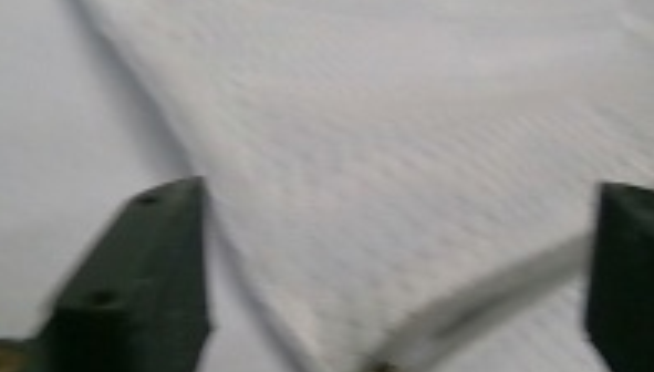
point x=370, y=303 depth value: 17.4 cm
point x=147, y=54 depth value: 19.4 cm
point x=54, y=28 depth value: 18.7 cm
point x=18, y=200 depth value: 15.2 cm
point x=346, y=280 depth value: 17.5 cm
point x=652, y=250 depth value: 8.7 cm
